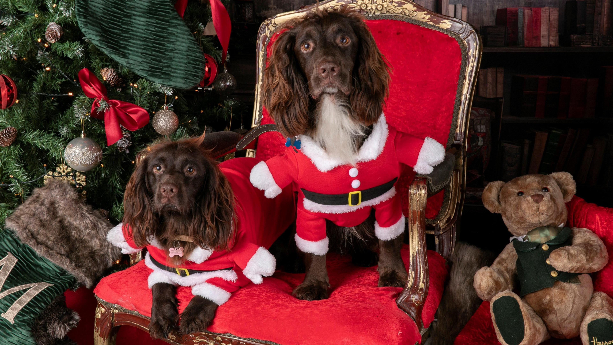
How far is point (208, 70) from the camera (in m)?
2.377
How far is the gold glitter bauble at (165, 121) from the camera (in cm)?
215.0
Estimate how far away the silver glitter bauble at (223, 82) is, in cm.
261.9
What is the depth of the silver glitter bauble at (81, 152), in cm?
199.3
